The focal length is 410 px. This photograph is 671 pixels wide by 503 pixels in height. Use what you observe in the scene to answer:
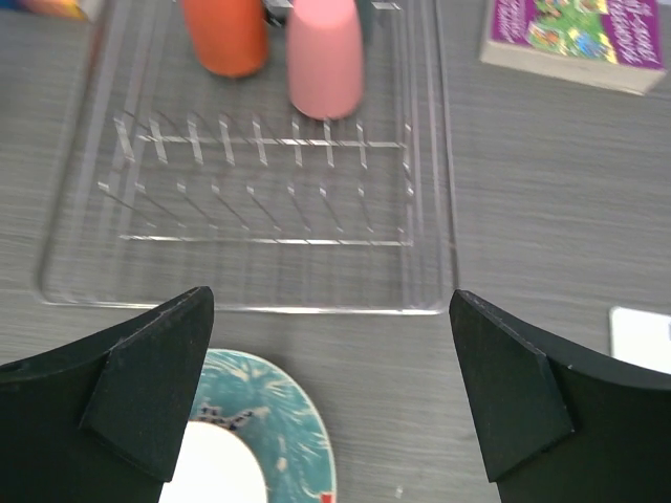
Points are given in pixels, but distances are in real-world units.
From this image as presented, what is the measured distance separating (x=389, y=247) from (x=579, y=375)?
34.9cm

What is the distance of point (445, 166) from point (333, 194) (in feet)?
0.42

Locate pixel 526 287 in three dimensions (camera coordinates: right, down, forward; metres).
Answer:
(0.191, 0.037, 0.411)

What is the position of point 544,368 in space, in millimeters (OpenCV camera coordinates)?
(41, 23, 80)

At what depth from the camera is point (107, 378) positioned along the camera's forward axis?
8.3cm

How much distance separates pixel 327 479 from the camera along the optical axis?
0.33 m

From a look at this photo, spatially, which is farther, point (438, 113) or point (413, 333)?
point (438, 113)

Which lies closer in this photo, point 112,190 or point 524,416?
point 524,416

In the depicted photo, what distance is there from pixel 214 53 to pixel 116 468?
0.42 meters

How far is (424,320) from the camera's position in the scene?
39.8cm

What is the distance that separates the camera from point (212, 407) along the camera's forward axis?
14.06 inches

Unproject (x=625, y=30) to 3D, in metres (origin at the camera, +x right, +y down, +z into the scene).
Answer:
(0.342, -0.261, 0.482)

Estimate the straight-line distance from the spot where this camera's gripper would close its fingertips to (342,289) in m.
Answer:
0.26

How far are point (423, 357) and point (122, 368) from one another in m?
0.33

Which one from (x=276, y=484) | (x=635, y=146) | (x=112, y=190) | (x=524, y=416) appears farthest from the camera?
(x=635, y=146)

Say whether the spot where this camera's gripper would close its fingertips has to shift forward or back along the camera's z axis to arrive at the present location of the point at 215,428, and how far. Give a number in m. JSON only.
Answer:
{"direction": "forward", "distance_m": 0.152}

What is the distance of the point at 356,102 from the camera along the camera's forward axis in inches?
17.00

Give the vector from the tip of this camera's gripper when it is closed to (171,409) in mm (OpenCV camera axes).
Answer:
(-43, 26, -36)

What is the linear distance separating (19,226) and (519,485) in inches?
19.34

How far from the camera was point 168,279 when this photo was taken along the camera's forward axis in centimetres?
40.1

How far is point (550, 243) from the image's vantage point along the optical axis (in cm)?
42.6

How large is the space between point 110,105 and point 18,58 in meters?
0.13

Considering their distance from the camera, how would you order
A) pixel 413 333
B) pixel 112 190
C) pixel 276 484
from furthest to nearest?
pixel 112 190 → pixel 413 333 → pixel 276 484

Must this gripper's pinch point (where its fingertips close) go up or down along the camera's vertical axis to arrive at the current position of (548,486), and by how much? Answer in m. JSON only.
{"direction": "down", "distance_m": 0.029}

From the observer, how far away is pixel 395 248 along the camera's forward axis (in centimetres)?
41.8

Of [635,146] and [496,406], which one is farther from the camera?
[635,146]

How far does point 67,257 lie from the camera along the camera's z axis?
15.93 inches
